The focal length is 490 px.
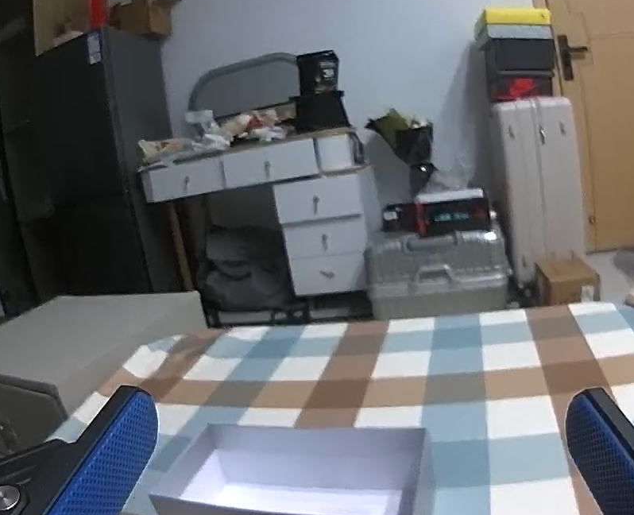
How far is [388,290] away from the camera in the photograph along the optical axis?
162.1cm

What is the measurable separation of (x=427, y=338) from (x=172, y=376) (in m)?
0.346

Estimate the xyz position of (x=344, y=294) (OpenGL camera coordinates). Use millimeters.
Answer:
(112, -152, -2005)

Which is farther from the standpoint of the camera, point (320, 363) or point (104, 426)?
point (320, 363)

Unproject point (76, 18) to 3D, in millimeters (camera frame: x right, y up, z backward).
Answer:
(-1376, 1308, -2269)

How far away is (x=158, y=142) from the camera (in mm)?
2181

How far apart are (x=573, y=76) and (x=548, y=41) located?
45.1 centimetres

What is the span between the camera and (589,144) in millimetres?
1943

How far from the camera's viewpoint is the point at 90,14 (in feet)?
7.110

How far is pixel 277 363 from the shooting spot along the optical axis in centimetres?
62.3

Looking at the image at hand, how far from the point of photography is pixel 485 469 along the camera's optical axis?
0.350m

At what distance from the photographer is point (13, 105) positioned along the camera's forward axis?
2193 millimetres

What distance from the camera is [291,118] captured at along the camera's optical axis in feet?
6.757

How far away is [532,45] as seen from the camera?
61.44 inches

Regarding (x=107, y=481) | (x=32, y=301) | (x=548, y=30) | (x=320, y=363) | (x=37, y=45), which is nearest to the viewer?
(x=107, y=481)

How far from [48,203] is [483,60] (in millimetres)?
2234

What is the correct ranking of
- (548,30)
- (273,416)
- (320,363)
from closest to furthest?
(273,416)
(320,363)
(548,30)

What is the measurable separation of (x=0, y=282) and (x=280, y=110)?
2.014 meters

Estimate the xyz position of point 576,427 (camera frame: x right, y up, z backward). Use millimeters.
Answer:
(59, -40, -98)

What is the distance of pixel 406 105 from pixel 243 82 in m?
0.776

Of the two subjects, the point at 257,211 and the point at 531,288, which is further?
the point at 257,211

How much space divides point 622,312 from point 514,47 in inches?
54.02

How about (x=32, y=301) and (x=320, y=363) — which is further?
(x=32, y=301)
